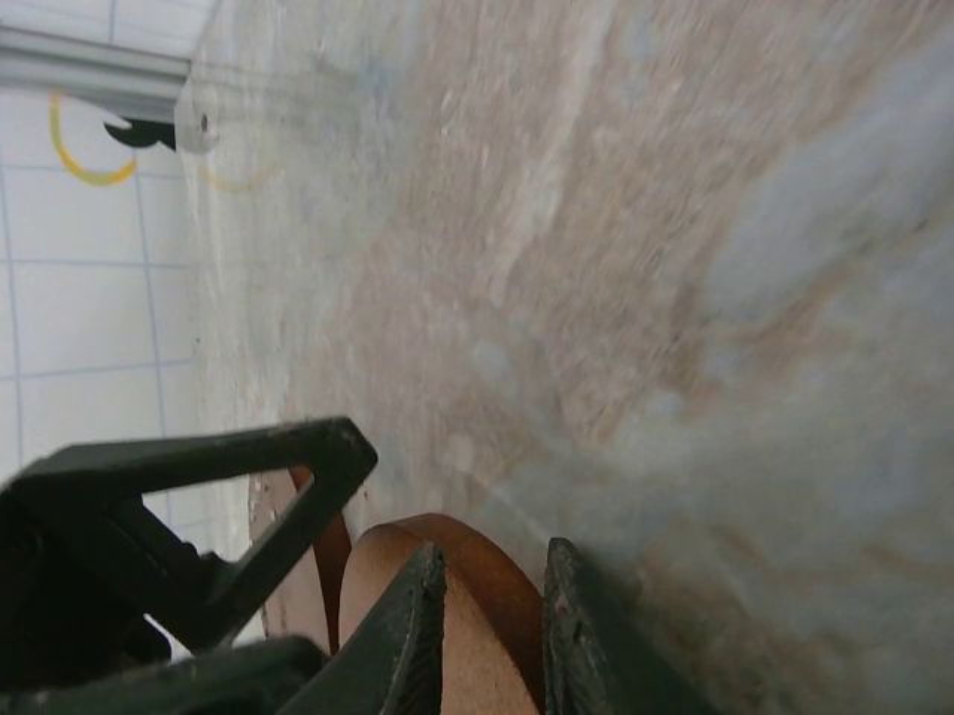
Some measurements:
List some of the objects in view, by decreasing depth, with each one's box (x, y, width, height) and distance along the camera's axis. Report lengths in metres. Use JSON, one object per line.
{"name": "yellow ring", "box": [49, 94, 87, 92], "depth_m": 0.477}
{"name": "metal pipe", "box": [0, 27, 191, 97], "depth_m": 0.463}

